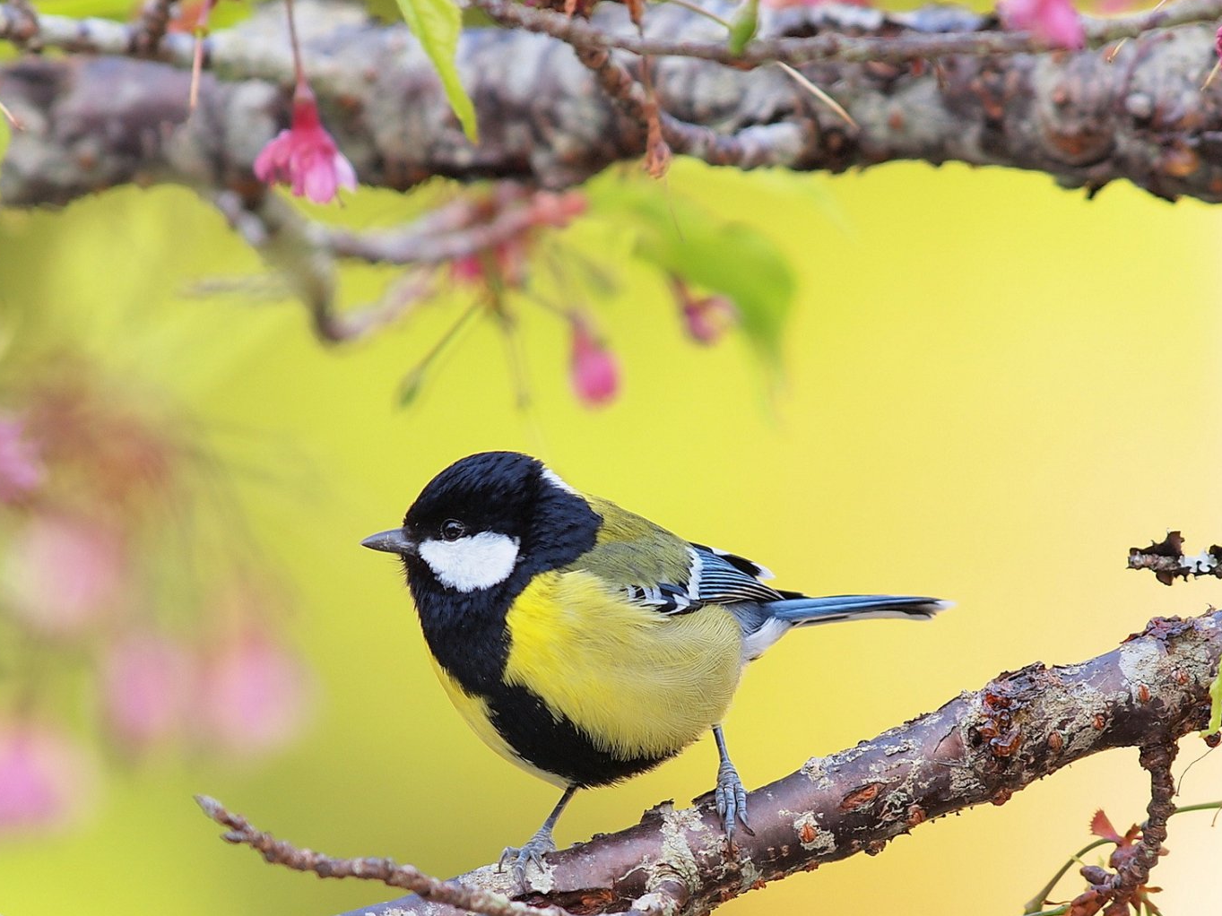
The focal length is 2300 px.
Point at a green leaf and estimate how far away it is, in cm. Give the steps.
Location: (708, 256)
Opposite edges: (605, 185), (787, 317)
Size in pixels = sqrt((787 - 605)^2 + (317 - 185)^2) = 225 px
Actual size: about 5.3 cm
Depth = focal length * actual size / size in pixels = 2300 * 5.3 / 225 = 54.2 cm
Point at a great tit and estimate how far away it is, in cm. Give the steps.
Location: (590, 628)
Opposite edges: (368, 540), (920, 618)
Size in pixels = sqrt((920 - 368)^2 + (618 - 540)^2) = 557 px
Actual size: about 12.8 cm
Depth = focal length * actual size / size in pixels = 2300 * 12.8 / 557 = 52.9 cm
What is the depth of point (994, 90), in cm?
49.0
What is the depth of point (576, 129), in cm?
51.8
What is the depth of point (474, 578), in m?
0.534
